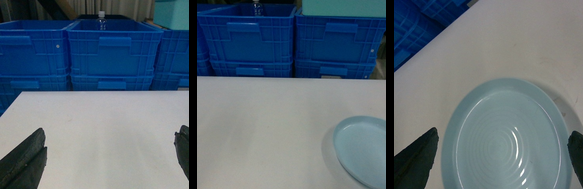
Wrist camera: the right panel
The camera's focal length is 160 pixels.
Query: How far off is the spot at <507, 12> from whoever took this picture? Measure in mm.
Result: Looks like 284 mm.
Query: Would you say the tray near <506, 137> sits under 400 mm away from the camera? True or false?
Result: True.
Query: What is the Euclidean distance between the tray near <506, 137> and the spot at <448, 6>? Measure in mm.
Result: That's roughly 367 mm.
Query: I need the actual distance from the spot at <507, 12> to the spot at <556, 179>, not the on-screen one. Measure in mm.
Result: It's about 267 mm.
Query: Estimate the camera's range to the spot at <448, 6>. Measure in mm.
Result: 404 mm.
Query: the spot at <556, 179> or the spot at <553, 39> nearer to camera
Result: The spot at <556, 179> is in front.
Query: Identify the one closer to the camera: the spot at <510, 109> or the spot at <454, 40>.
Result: The spot at <510, 109>, I think.
